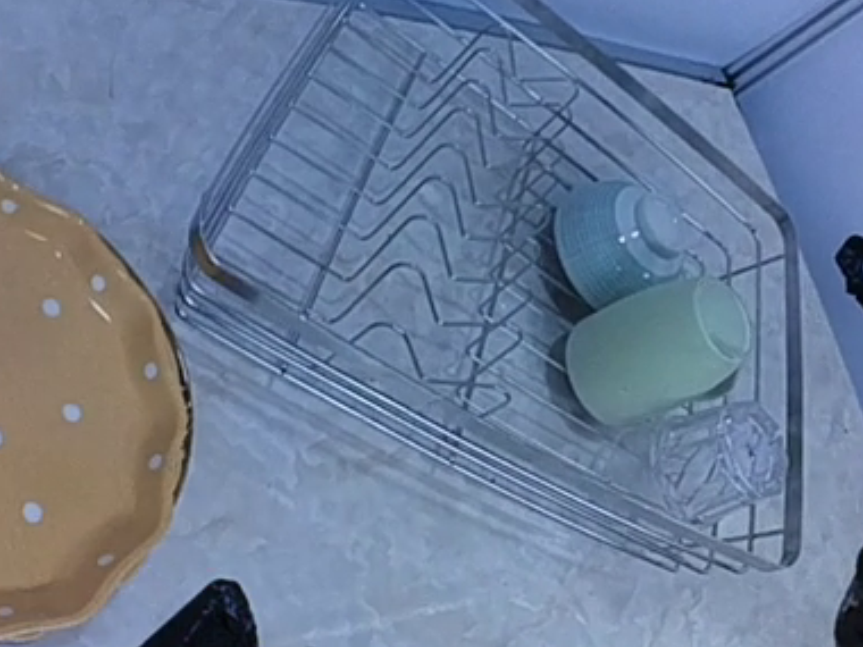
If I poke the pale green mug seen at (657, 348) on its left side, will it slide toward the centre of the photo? no
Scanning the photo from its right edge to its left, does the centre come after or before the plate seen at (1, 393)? before
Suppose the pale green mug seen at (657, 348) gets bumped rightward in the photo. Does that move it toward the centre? no
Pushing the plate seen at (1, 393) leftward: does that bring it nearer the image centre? no
